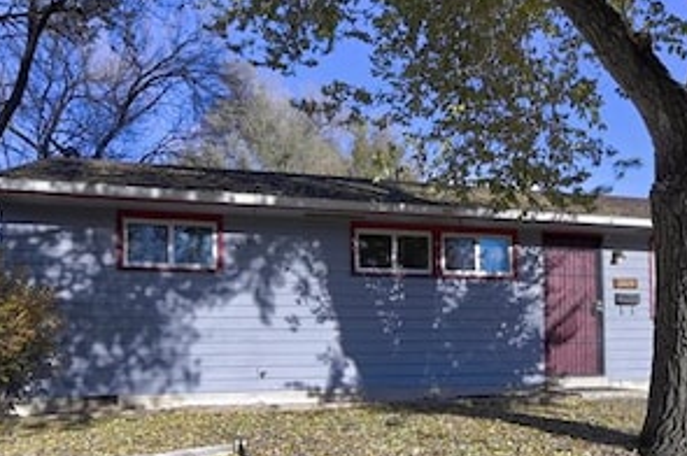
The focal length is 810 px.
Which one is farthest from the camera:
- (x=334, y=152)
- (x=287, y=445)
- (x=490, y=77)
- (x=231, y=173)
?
(x=334, y=152)

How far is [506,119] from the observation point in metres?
8.64

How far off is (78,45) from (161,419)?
33.5ft

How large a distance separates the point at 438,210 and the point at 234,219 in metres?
2.66

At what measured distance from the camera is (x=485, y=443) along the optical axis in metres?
6.48

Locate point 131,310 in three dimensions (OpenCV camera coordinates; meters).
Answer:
(-2.50, 1.01, 10.10)

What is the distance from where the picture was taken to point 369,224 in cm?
1095

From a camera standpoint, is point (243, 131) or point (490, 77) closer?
point (490, 77)

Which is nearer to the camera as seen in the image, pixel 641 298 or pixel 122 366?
pixel 122 366

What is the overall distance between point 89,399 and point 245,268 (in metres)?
2.37

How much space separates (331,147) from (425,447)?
72.7ft

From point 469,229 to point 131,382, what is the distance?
481 cm

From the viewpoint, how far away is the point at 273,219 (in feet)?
34.9

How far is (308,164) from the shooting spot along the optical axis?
2672 cm

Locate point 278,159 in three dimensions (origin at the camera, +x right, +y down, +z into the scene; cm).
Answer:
(-185, -201, 2464)

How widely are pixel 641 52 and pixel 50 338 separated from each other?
22.4 feet

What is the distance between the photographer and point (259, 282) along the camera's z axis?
10572 millimetres

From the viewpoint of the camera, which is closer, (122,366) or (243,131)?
(122,366)

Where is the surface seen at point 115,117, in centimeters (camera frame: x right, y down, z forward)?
(-510, -248, 1936)

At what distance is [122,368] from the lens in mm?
10056

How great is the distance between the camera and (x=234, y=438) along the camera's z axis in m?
7.49

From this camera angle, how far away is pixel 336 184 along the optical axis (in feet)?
39.9

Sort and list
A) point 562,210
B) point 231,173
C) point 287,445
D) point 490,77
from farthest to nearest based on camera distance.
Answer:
point 231,173, point 562,210, point 490,77, point 287,445
